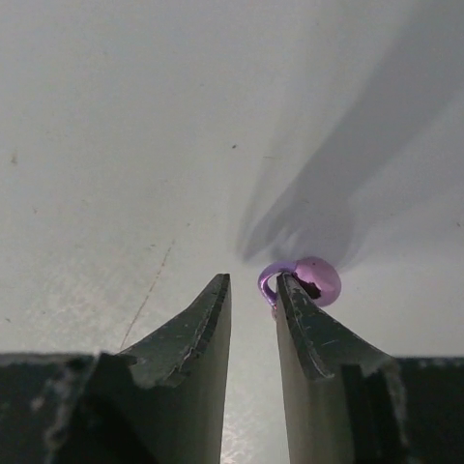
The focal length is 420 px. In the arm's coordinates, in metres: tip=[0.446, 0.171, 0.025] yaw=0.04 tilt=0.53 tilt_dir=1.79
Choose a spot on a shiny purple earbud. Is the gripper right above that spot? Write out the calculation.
Shiny purple earbud: pixel (315, 273)
Spot straight below the gripper: (255, 270)
Gap right in the image ≈ 0.022 m
Gap up in the image ≈ 0.002 m
Image right, in the arm's axes = (cos(yaw), sin(yaw)) = (cos(0.04), sin(0.04)) = (0.999, 0.040)
Image up, in the arm's axes = (-sin(yaw), cos(yaw)) = (-0.040, 0.999)
Move = gap right × image right + gap up × image up = 0.022 × (0.999, 0.040) + 0.002 × (-0.040, 0.999) = (0.022, 0.003) m
Goal = tip + move = (0.446, 0.171) + (0.022, 0.003) = (0.468, 0.174) m
Distance to move = √(0.022² + 0.003²) = 0.022 m
Lined up (within 0.02 m)? 0.022 ≥ 0.02, so no
